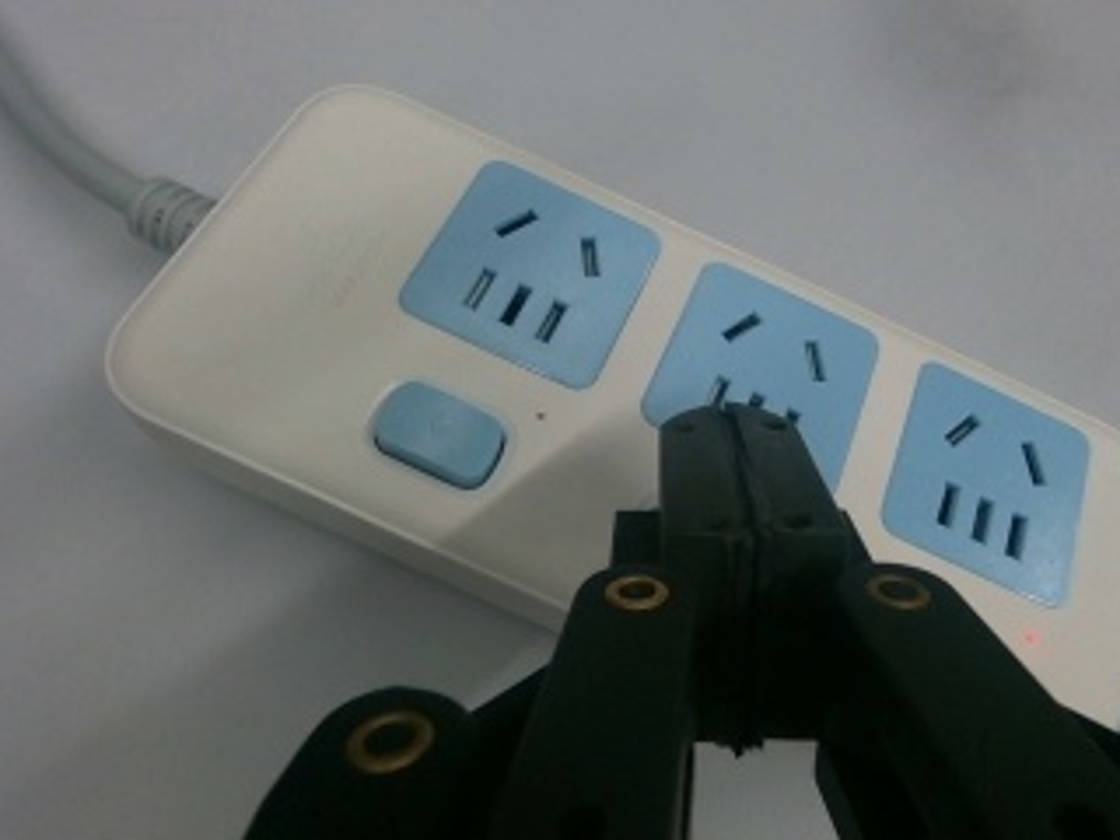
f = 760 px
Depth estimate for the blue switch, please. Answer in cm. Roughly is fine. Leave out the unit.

11

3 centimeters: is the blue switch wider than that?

Nope.

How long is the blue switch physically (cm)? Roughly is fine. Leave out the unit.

2

